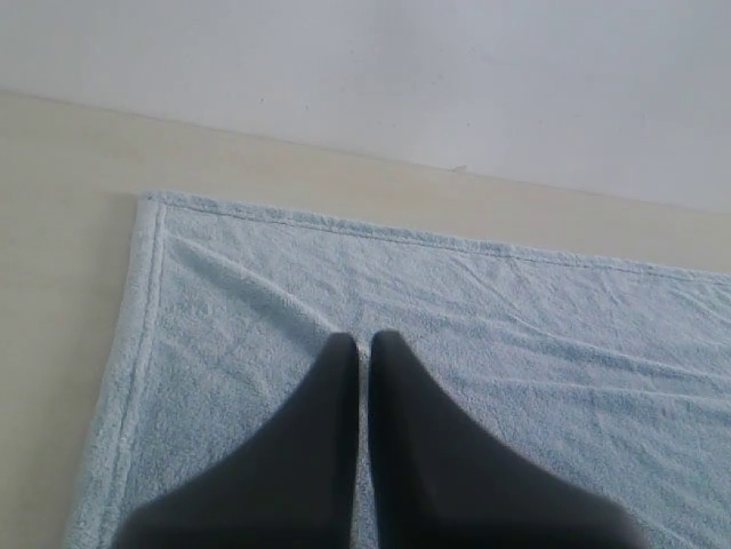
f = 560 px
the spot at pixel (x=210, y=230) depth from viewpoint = 43.5 cm
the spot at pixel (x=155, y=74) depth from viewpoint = 59.5 cm
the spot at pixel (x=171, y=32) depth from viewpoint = 57.2 cm
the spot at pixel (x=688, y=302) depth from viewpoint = 56.8 cm
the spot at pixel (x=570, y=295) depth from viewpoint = 50.8 cm
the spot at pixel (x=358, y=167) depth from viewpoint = 61.6 cm
